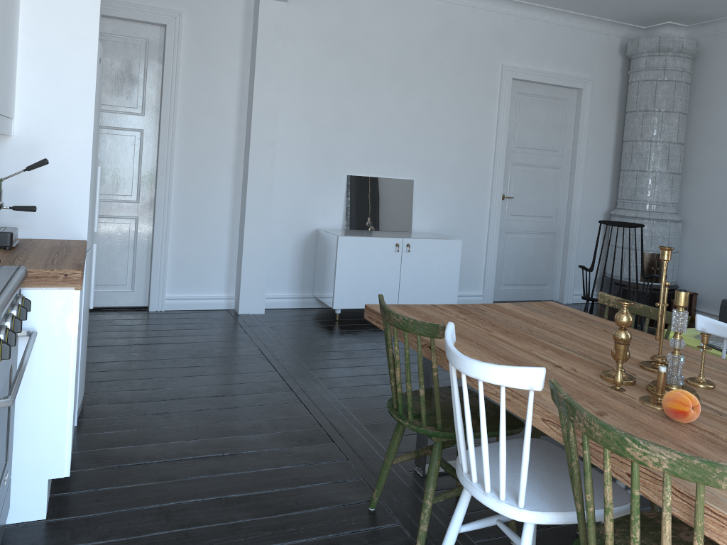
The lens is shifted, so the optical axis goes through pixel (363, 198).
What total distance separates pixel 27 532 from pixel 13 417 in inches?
15.6

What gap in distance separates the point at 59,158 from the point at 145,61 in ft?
8.17

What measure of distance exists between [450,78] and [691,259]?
10.6 ft

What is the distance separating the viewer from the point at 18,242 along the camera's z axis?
8.49ft

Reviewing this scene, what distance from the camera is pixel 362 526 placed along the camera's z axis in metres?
2.28

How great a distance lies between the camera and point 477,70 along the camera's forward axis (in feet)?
20.5

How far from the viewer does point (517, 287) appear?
6.70m

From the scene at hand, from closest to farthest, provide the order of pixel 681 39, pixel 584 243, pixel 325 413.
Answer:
pixel 325 413 → pixel 681 39 → pixel 584 243

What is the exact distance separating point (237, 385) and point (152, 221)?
6.85 ft

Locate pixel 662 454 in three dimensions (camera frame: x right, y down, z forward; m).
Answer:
(0.57, 0.49, 1.18)

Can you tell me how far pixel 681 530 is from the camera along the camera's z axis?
159 cm

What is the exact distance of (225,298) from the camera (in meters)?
5.41

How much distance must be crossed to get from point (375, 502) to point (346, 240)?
9.71 ft

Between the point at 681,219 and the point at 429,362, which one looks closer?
the point at 429,362

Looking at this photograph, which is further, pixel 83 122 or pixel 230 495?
pixel 83 122

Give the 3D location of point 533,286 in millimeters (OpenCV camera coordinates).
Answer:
(1847, 960, 6790)

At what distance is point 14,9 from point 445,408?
7.68 feet

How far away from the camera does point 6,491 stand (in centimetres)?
201

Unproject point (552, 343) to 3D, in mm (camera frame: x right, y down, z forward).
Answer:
(697, 538, 2304)

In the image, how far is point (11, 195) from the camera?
2.76 metres

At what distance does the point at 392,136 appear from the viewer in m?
5.94

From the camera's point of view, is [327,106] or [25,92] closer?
[25,92]

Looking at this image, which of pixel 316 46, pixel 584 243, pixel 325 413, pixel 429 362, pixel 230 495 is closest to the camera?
pixel 230 495
